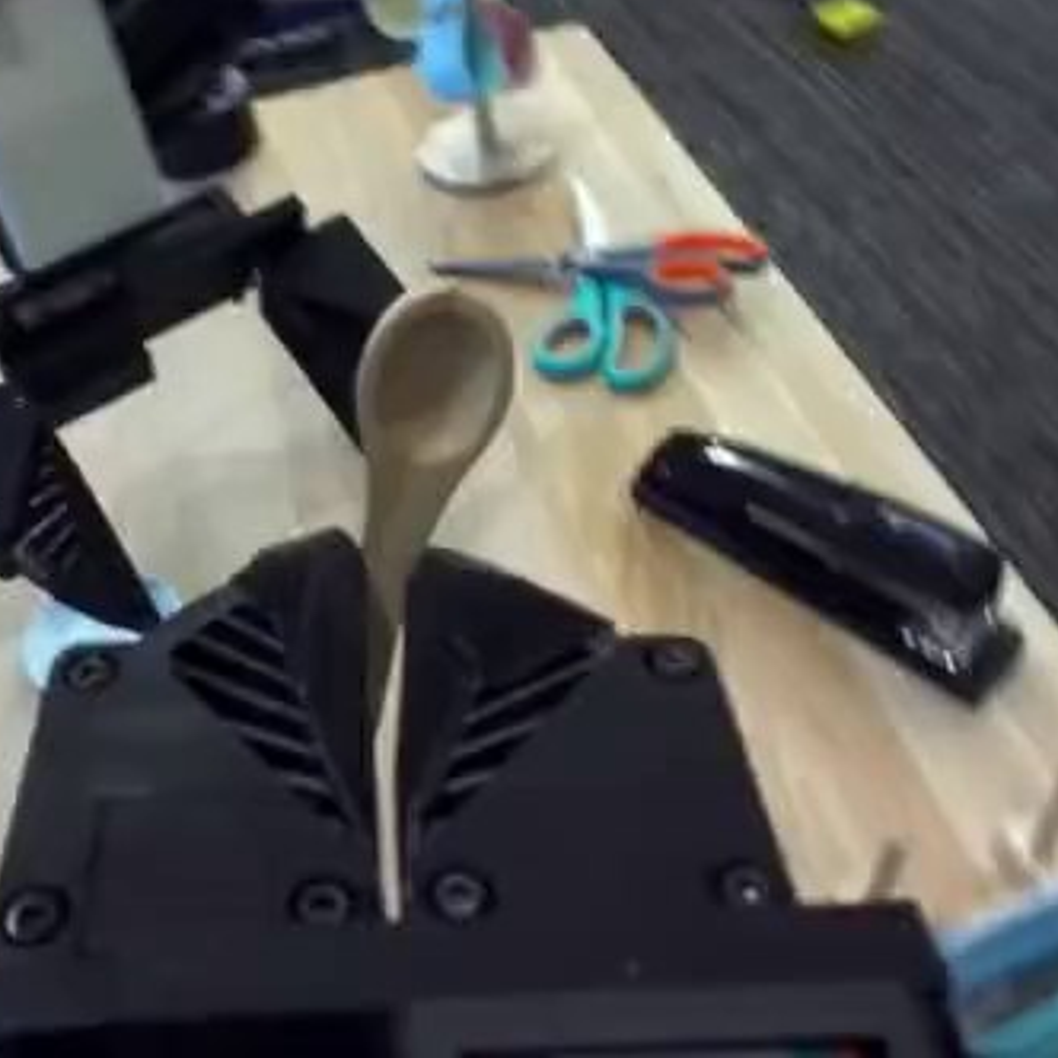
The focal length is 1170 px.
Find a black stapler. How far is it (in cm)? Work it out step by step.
Pixel: (893, 575)
Edge pixels: (667, 437), (1017, 647)
Size in pixels = sqrt((1017 - 667)^2 + (647 - 437)^2) = 408 px
True size ≈ 17.3 cm
Distance from the camera = focal length * true size / size in pixels = 1170 * 17.3 / 408 = 49.6 cm
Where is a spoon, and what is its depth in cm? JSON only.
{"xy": [434, 393], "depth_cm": 20.1}
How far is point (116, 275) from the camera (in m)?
0.416
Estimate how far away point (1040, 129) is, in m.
2.290
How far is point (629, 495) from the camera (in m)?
0.594
